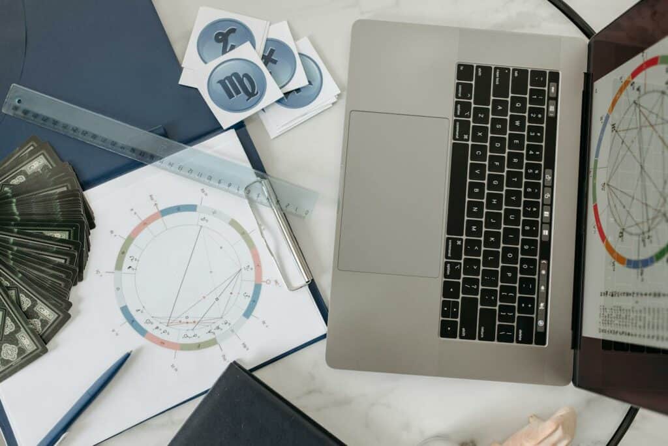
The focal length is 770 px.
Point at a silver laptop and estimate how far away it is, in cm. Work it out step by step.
Location: (457, 204)
Opposite edges: (449, 375), (466, 30)
Size in the image = √((466 - 449)² + (375 - 30)²) = 345 px
Actual size ≈ 34.7 cm
Depth = focal length · actual size / size in the image = 770 · 34.7 / 345 = 77.4 cm
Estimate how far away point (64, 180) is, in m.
0.787
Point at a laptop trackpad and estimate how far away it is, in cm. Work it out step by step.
Location: (393, 194)
Opposite edges: (388, 273), (398, 115)
Size in the image = √((398 - 388)² + (273 - 115)²) = 158 px
Actual size ≈ 16.0 cm
Depth = focal length · actual size / size in the image = 770 · 16.0 / 158 = 78.0 cm
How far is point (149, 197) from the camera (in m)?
0.799
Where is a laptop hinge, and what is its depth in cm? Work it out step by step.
Location: (582, 208)
Opposite edges: (575, 349), (586, 72)
Size in the image = √((586 - 575)² + (349 - 72)²) = 277 px
Actual size ≈ 27.6 cm
Depth = focal length · actual size / size in the image = 770 · 27.6 / 277 = 76.7 cm
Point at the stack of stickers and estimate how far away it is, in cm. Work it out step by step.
Location: (255, 71)
Opposite edges: (190, 41), (331, 104)
Size in the image = √((331 - 190)² + (104 - 41)²) = 154 px
Actual size ≈ 16.5 cm
Depth = focal length · actual size / size in the image = 770 · 16.5 / 154 = 82.5 cm
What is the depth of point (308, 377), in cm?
80.0
